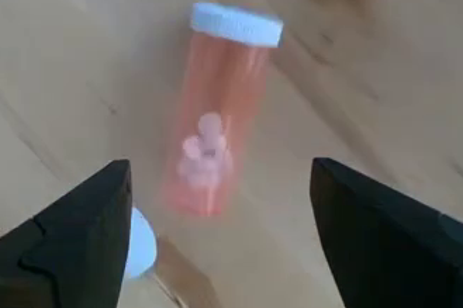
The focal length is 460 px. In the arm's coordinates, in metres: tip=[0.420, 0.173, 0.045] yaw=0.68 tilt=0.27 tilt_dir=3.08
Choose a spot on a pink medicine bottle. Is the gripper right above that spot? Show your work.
Pink medicine bottle: at (237, 35)
Where the gripper would land: (244, 132)
Error right in the picture ≈ -0.002 m
Error up in the picture ≈ 0.032 m
Picture right, in the arm's axes = (cos(yaw), sin(yaw)) = (cos(0.68), sin(0.68)) = (0.778, 0.629)
Picture up, in the arm's axes = (-sin(yaw), cos(yaw)) = (-0.629, 0.778)
Move = error right × picture right + error up × picture up = -0.002 × (0.778, 0.629) + 0.032 × (-0.629, 0.778) = (-0.022, 0.024) m
New position = tip + move = (0.420, 0.173) + (-0.022, 0.024) = (0.398, 0.197) m
Distance to move = √((-0.022)² + 0.024²) = 0.033 m
Lined up (within 0.02 m)? 0.033 ≥ 0.02, so no
